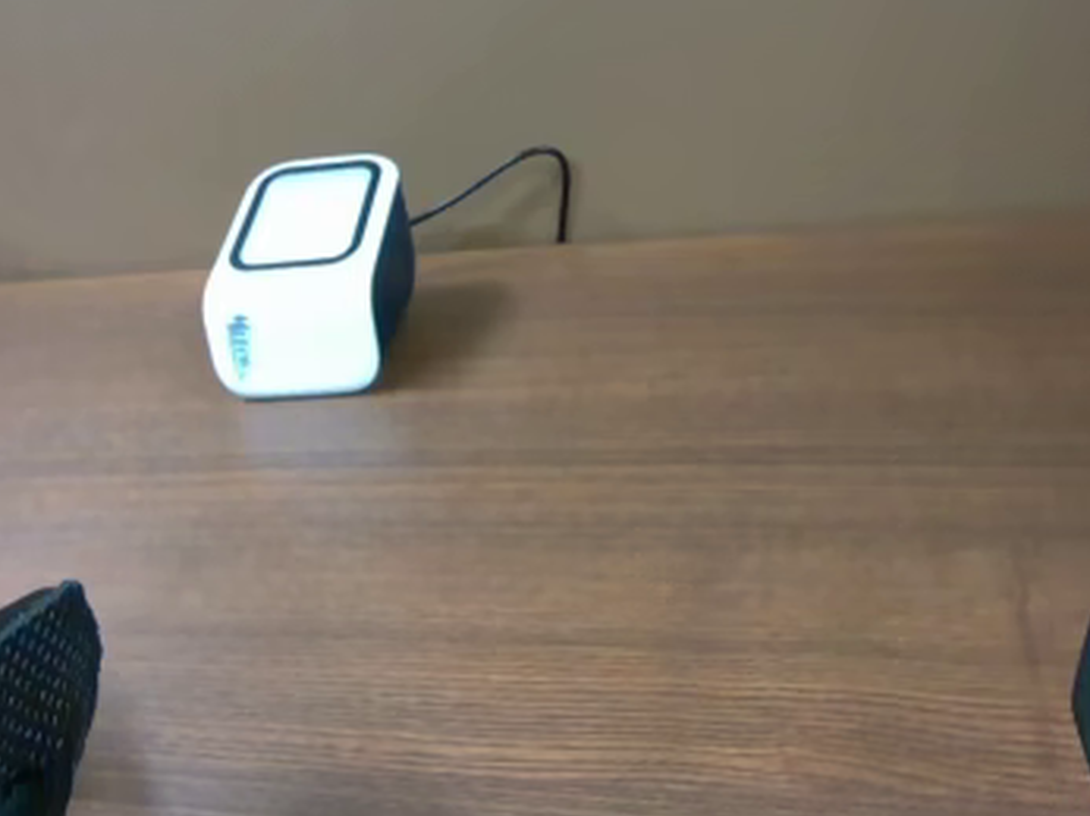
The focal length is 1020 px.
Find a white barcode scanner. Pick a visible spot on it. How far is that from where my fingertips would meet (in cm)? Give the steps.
Where the fingertips would meet: at (585, 640), depth: about 9.5 cm
White barcode scanner: at (315, 271), depth: about 50.4 cm
Ahead = object depth - fingertip depth = 50.4 - 9.5 = 40.9 cm
Right of the fingertips: about -13.4 cm
Down from the fingertips: about -3.2 cm
Distance = sqrt(ahead^2 + right^2 + down^2) = sqrt(40.9^2 + (-13.4)^2 + (-3.2)^2) = 43.2 cm
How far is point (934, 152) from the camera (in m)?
0.59
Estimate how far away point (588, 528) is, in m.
0.40
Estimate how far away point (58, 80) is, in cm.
65.7
